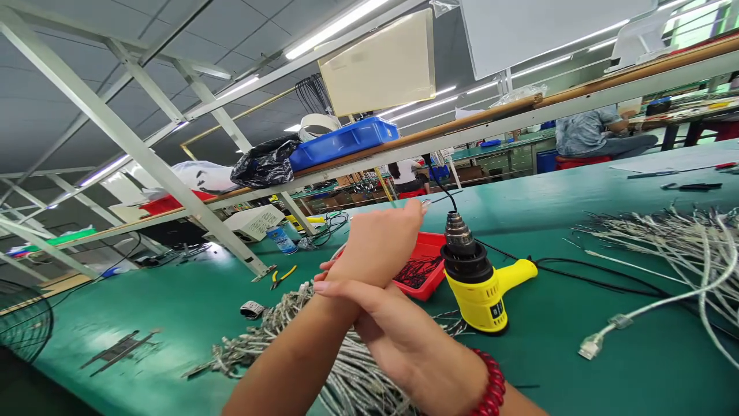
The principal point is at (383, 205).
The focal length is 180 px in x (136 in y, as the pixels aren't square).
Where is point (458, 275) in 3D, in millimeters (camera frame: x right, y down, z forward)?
(109, 135, 262)

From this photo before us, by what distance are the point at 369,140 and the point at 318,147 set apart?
12.0 cm

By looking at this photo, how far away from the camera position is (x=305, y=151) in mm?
411

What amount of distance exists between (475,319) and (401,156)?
1.376ft

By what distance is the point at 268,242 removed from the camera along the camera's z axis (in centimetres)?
145.9

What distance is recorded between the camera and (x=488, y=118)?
31.7 centimetres

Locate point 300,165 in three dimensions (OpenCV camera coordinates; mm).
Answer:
(-203, -130, 441)

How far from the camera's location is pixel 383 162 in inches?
15.70

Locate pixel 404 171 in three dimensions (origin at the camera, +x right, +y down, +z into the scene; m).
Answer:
(0.300, -0.670, 2.650)

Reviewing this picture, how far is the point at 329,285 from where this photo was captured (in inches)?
5.77

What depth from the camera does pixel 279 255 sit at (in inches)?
57.53

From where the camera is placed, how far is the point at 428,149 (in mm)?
364

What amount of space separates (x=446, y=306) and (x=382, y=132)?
52.9cm

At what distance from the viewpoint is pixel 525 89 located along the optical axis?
0.430 m

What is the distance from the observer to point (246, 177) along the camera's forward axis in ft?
1.414
